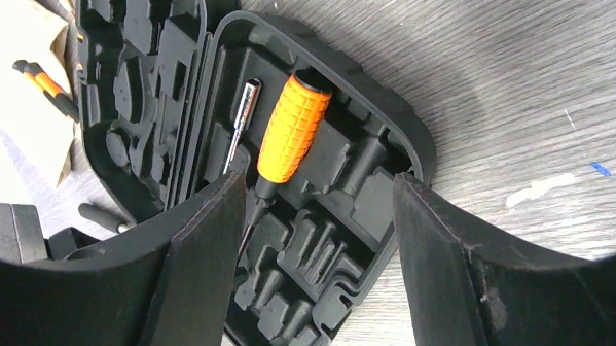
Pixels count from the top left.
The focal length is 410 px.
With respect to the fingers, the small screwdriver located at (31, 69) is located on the left.
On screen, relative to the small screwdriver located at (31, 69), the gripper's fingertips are lower.
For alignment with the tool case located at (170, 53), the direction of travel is left.
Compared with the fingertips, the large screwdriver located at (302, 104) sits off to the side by 0.8 centimetres left.
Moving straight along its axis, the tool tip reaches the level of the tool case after 12.8 centimetres.
